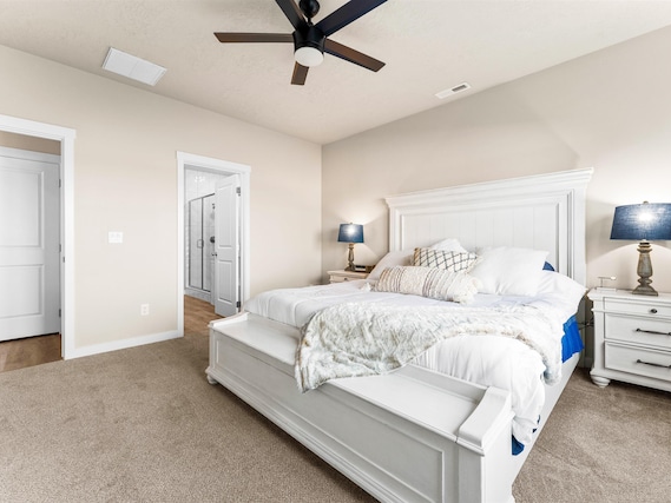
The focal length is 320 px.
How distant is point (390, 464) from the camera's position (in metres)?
1.24

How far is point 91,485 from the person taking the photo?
1.41 m

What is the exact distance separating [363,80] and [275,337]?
8.22 ft

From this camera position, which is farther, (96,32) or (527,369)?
(96,32)

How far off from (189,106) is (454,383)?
12.7 ft

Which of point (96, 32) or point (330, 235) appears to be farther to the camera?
point (330, 235)

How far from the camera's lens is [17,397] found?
221 centimetres

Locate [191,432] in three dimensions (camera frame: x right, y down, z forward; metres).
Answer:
(-0.79, 1.00, 1.78)

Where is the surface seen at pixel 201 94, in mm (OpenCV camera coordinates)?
(-1419, -1664, 3428)

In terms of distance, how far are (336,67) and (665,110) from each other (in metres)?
2.58

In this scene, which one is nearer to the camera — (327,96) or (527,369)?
(527,369)

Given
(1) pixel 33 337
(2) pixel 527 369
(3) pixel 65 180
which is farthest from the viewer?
(1) pixel 33 337

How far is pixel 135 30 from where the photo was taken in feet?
7.98

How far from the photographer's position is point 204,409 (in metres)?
2.02

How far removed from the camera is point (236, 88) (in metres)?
3.30

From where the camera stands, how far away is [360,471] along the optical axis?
4.41 feet

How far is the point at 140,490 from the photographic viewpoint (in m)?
1.38

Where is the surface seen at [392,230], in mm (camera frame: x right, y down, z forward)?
(716, -264, 3963)

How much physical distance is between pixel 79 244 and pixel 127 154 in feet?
3.24

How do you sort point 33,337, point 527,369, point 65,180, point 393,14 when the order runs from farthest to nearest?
point 33,337 → point 65,180 → point 393,14 → point 527,369

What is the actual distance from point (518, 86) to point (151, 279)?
4.17 metres

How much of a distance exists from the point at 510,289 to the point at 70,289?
3.77 m

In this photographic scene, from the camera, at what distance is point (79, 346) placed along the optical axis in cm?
300
